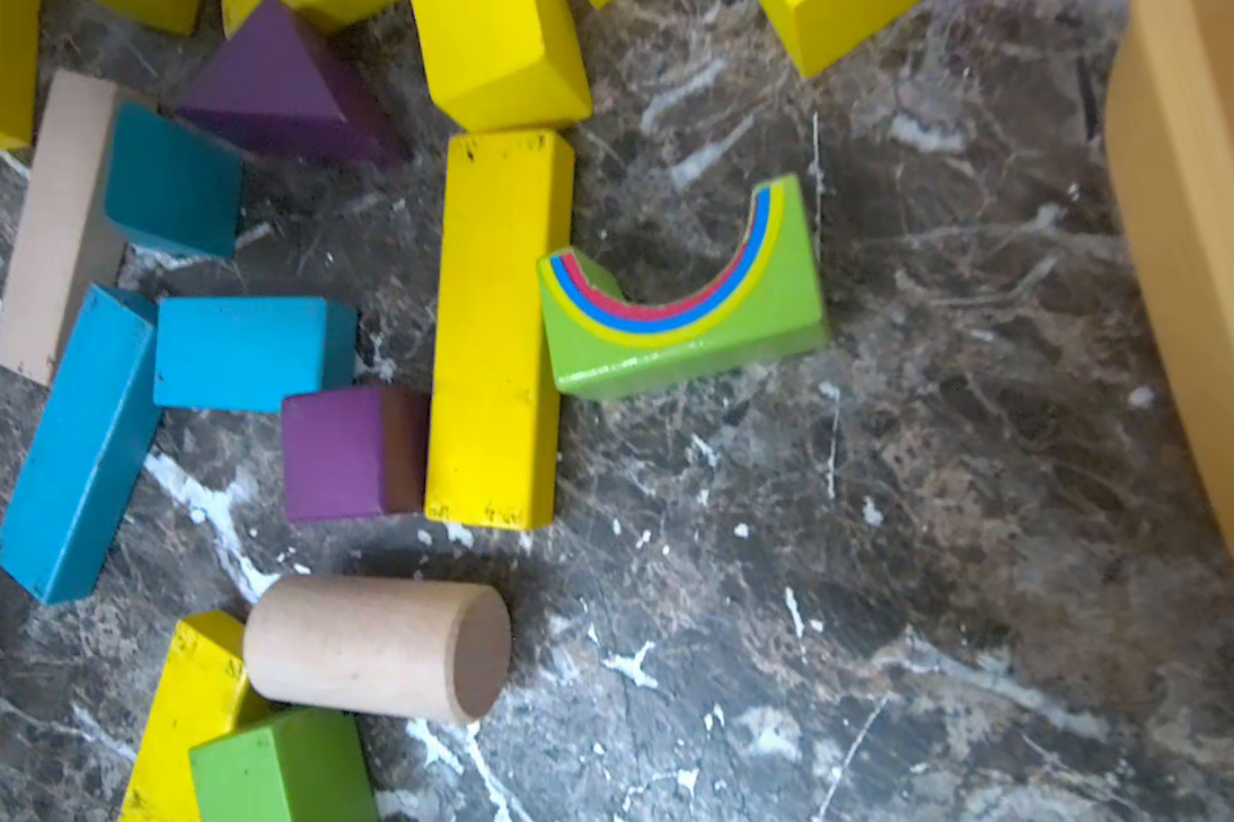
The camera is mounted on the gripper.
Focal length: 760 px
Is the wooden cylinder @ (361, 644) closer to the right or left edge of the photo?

left

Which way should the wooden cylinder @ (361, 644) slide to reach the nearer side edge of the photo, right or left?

left

